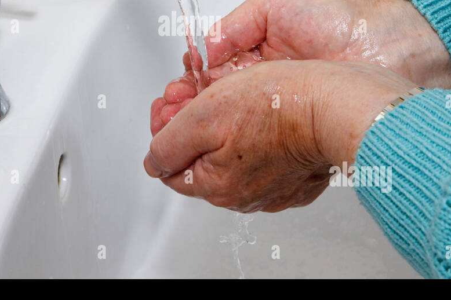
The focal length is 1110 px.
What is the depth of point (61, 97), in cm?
64.1
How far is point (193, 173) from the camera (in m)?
0.68
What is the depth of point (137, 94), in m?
0.78
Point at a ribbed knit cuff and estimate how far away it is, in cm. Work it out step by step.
Position in the image: (421, 167)
Edge pixels: (397, 248), (445, 90)
Size in the image = sqrt((445 - 397)^2 + (248 - 90)^2) = 165 px
Physical size: about 8.2 cm
Depth = focal length * physical size / size in the image = 1110 * 8.2 / 165 = 55.2 cm
